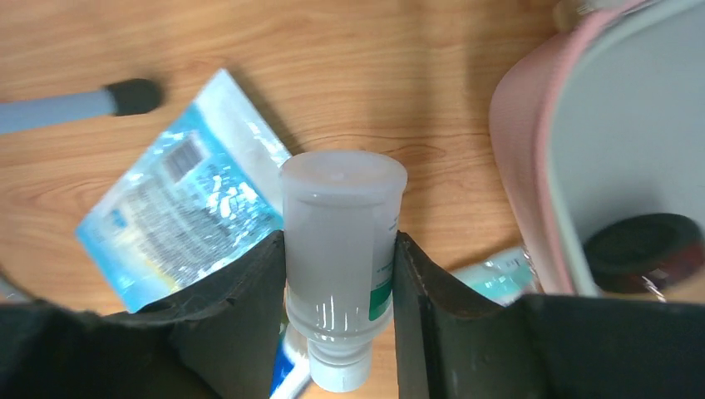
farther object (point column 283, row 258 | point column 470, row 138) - Point column 470, row 138.
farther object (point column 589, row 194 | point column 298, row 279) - Point column 589, row 194.
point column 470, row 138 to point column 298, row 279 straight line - 4.5 inches.
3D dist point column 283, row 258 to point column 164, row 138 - 4.9 inches.
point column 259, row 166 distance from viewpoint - 7.9 inches.
